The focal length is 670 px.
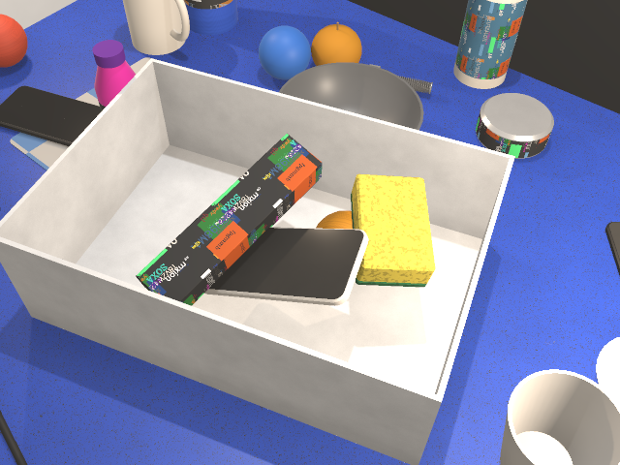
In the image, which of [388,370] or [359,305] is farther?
[359,305]

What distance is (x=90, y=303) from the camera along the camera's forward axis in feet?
1.840

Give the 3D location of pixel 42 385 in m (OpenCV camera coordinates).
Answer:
(-0.237, 0.135, 0.592)

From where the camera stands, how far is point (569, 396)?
528mm

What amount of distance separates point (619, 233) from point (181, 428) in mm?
481

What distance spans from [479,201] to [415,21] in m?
0.571

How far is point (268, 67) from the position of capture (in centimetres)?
83.8

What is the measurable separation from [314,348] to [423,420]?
15.4 centimetres

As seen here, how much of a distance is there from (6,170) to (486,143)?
553 mm

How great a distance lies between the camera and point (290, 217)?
2.346 feet

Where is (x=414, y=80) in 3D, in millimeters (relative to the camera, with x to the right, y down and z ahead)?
(131, -191, 844)

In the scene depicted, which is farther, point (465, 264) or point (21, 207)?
point (465, 264)

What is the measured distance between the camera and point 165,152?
776 mm

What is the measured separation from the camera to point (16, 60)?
0.864 m

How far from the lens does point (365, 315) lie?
0.638 metres

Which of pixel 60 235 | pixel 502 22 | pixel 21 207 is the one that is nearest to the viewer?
pixel 21 207

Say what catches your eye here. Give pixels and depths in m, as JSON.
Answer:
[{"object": "ball", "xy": [284, 52], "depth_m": 0.821}, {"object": "can", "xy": [514, 125], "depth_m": 0.767}, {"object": "phone", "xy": [46, 114], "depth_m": 0.808}]

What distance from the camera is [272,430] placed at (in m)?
0.568
